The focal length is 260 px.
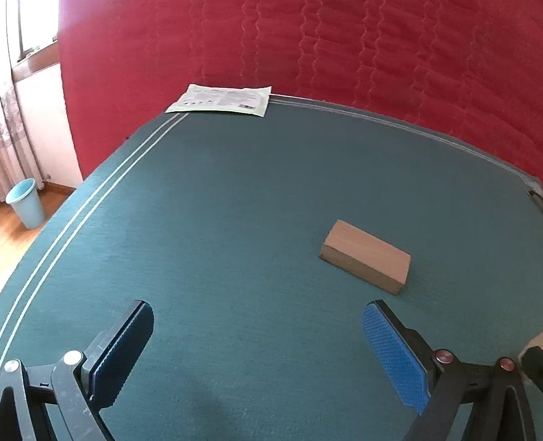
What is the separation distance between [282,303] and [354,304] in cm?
4.5

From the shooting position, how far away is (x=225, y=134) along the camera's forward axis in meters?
0.290

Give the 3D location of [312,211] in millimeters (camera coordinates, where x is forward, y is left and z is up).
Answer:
(205, -32, 8)

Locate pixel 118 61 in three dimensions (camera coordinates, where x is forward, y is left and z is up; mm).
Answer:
(406, 322, 346)

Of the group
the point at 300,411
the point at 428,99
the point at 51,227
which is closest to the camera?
the point at 300,411

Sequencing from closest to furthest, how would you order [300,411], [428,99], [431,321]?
[300,411], [431,321], [428,99]

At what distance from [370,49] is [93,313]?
1.588ft

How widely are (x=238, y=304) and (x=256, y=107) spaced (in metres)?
0.290

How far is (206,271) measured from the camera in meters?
0.158

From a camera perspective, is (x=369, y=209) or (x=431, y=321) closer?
(x=431, y=321)

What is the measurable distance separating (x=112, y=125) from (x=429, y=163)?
0.649 m

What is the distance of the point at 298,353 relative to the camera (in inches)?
4.90

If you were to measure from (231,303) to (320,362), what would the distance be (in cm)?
6.1

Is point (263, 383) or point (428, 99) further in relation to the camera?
point (428, 99)

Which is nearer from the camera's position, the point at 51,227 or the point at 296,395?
the point at 296,395

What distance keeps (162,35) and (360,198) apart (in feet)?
1.513

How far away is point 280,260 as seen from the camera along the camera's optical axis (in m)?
0.169

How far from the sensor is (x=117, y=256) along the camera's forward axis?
0.159 m

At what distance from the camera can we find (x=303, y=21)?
32.7 cm

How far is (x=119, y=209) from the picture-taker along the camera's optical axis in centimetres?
19.2

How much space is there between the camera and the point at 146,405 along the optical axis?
0.309ft

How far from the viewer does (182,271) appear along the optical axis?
15.6cm

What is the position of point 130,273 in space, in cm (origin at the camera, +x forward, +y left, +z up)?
(15.1, 9.3, -3.4)
